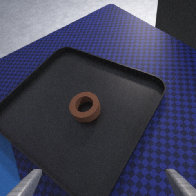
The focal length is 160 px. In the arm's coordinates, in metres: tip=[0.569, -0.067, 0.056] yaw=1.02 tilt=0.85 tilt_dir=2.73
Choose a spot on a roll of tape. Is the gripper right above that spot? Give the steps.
Roll of tape: at (81, 100)
Going straight down, the gripper lands at: (117, 187)
Offset right in the image: about -0.057 m
Offset up in the image: about 0.137 m
Image right, in the arm's axes = (cos(yaw), sin(yaw)) = (cos(1.02), sin(1.02)) = (0.523, 0.852)
Image up, in the arm's axes = (-sin(yaw), cos(yaw)) = (-0.852, 0.523)
Move = offset right * image right + offset up * image up = -0.057 * (0.523, 0.852) + 0.137 * (-0.852, 0.523) = (-0.147, 0.023) m
New position = tip + move = (0.569, -0.067) + (-0.147, 0.023) = (0.422, -0.044) m
Distance to move = sqrt((-0.147)^2 + 0.023^2) = 0.149 m
Lined up (within 0.02 m)? 0.149 >= 0.02, so no
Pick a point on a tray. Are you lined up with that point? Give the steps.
Tray: at (71, 140)
Going straight down, the gripper lands at: (117, 187)
Offset right in the image: about -0.071 m
Offset up in the image: about 0.068 m
Image right, in the arm's axes = (cos(yaw), sin(yaw)) = (cos(1.02), sin(1.02)) = (0.523, 0.852)
Image up, in the arm's axes = (-sin(yaw), cos(yaw)) = (-0.852, 0.523)
Move = offset right * image right + offset up * image up = -0.071 * (0.523, 0.852) + 0.068 * (-0.852, 0.523) = (-0.095, -0.025) m
New position = tip + move = (0.569, -0.067) + (-0.095, -0.025) = (0.474, -0.092) m
Distance to move = sqrt((-0.095)^2 + (-0.025)^2) = 0.098 m
Lined up (within 0.02 m)? 0.098 >= 0.02, so no
